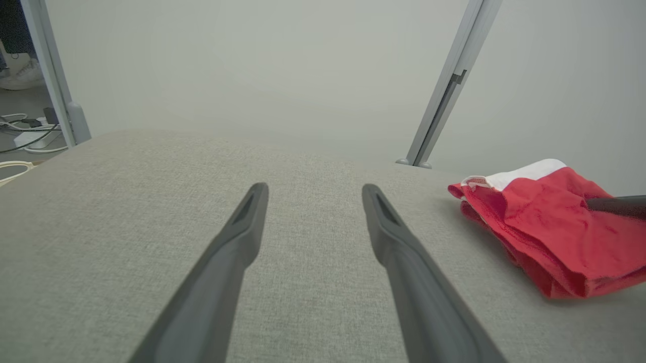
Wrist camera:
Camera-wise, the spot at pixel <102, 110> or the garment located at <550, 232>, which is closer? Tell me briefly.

The garment located at <550, 232>.

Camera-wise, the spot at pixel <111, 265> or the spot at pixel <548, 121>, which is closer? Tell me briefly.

The spot at pixel <111, 265>.

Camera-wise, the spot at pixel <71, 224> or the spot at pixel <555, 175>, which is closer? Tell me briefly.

The spot at pixel <71, 224>.

